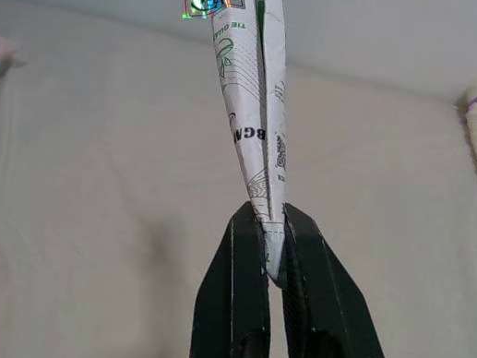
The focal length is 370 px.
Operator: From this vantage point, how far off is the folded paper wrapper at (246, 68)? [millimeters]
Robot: 108 millimeters.
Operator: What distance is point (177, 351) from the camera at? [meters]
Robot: 0.394 meters.
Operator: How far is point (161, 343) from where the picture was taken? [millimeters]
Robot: 398 millimeters.
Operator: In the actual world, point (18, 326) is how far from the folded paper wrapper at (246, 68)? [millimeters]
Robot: 412 millimeters.
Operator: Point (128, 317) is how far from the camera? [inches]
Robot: 16.2 inches.
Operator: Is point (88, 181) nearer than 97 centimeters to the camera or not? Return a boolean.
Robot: True
